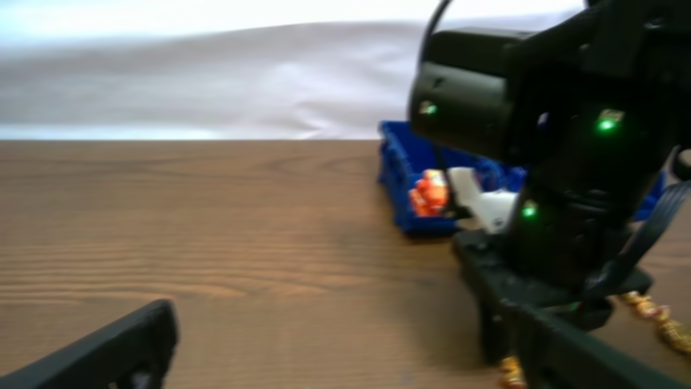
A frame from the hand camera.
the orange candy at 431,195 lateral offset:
87 mm right
